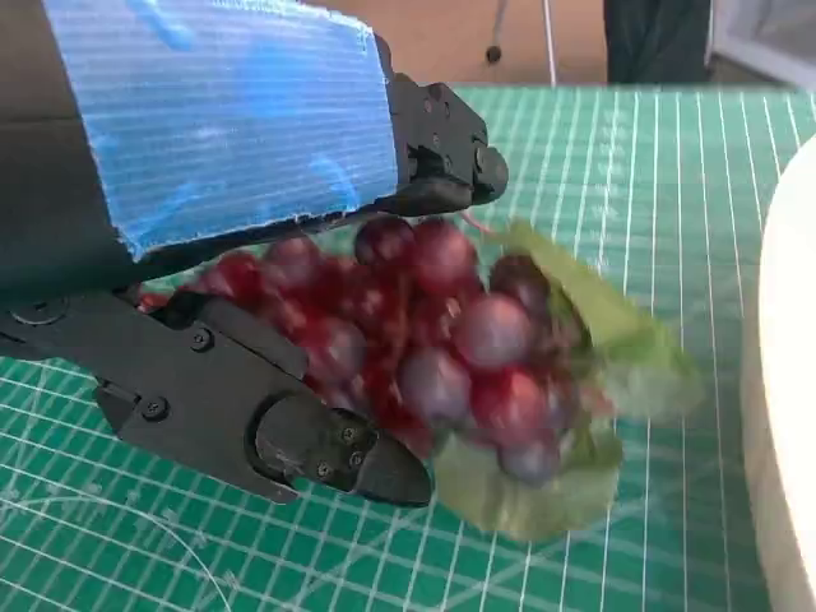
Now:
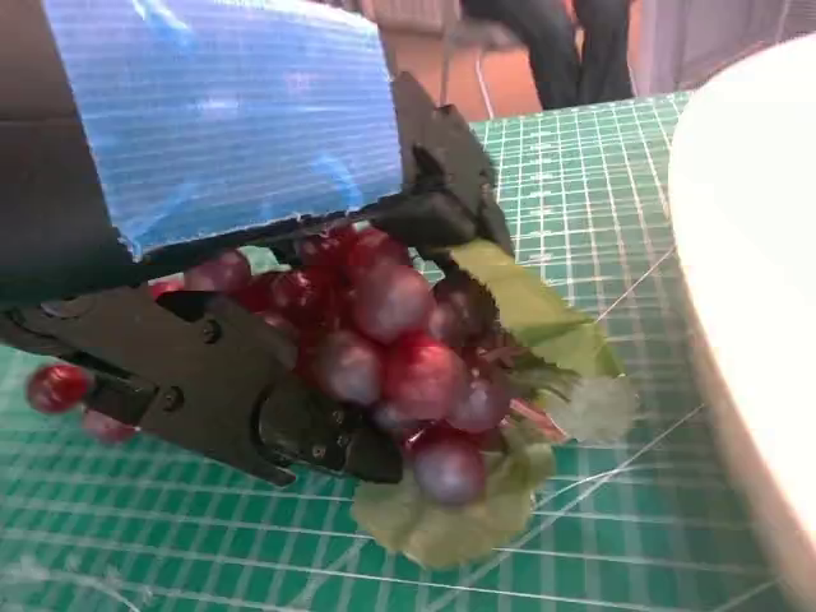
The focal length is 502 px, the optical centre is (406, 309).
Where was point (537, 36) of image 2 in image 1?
out of view
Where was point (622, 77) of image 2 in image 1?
[701, 11]
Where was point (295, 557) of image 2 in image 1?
[332, 532]
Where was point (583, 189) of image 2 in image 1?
[651, 190]
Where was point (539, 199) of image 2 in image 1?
[604, 193]
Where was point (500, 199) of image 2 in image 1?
[563, 186]
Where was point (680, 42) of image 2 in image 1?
out of view
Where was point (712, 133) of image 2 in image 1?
[813, 193]
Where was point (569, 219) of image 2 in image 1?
[631, 224]
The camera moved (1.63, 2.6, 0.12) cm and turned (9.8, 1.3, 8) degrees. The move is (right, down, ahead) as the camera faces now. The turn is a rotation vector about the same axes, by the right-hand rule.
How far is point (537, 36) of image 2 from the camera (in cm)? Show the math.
In image 1: out of view, so can't triangulate
Estimated depth ≈ 137.9 cm
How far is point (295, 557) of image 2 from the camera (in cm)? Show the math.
In image 1: (332, 532)
Lens distortion: small
Corrected for the turn = (332, 532) rotated by (-9.8, -1.3, -8) degrees = (354, 655)
Shift in y = 655 - 557 = 98 px
Pixels from centre = 655 - 309 = 346 px
Depth = (focal length × move down - pixels from centre × move ahead) / shift = (502 × 2.6 - 346 × 0.12) / 98 = (1305.2 - 41.52) / 98 = 1263.68 / 98 = 12.9 cm
